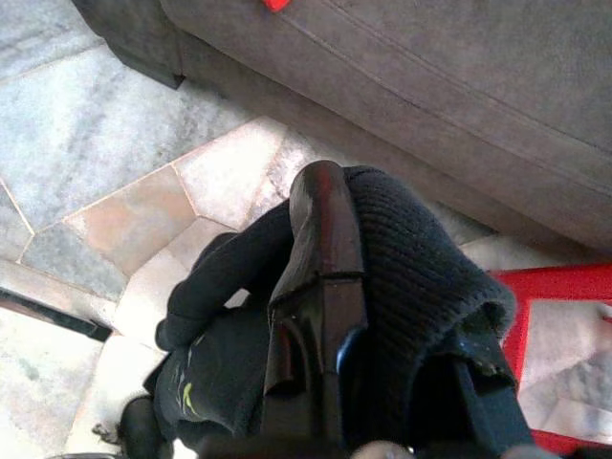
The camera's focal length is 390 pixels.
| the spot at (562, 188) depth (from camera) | 47 centimetres |
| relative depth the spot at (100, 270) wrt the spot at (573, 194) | 18 centimetres |
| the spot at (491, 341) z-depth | 7 centimetres |
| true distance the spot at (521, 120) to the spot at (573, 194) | 13 centimetres |
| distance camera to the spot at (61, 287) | 62 centimetres |
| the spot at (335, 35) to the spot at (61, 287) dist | 56 centimetres |
